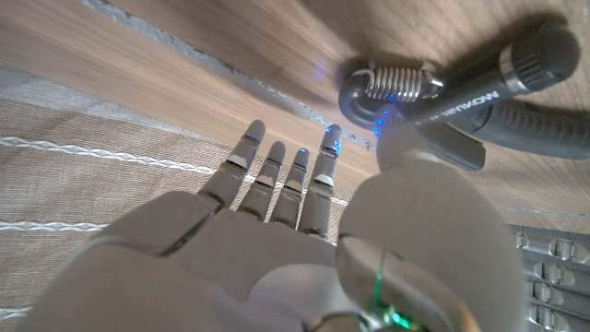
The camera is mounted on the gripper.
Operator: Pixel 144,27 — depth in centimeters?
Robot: Roughly 14 cm
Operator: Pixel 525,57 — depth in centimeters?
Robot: Roughly 9 cm
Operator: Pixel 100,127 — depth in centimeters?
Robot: Roughly 31 cm
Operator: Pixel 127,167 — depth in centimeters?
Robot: Roughly 33 cm
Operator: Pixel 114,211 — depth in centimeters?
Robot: Roughly 32 cm
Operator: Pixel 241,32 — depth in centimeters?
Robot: Roughly 13 cm
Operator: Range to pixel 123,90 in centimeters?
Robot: Roughly 26 cm
